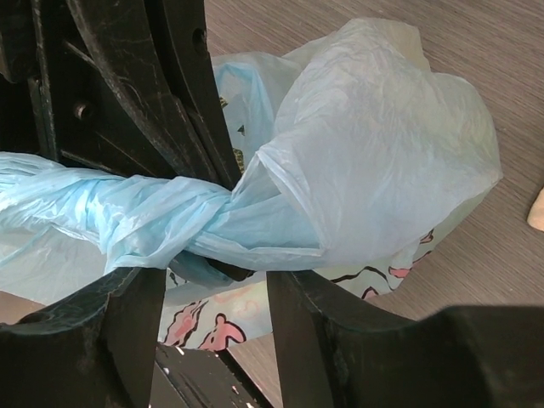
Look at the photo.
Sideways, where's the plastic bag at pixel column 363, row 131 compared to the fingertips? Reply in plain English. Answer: 6 centimeters right, approximately.
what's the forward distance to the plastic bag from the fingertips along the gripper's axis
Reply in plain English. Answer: 3 centimeters along the approach axis.
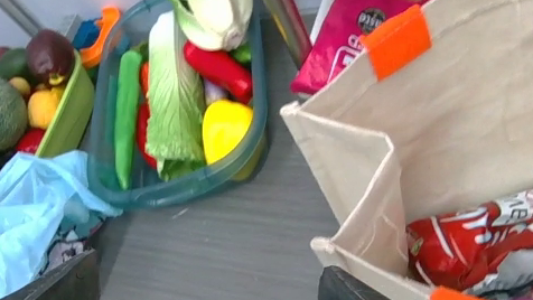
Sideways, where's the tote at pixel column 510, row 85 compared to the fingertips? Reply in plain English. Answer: 21 centimeters right, approximately.
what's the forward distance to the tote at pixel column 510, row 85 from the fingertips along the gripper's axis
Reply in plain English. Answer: 21 centimeters along the approach axis.
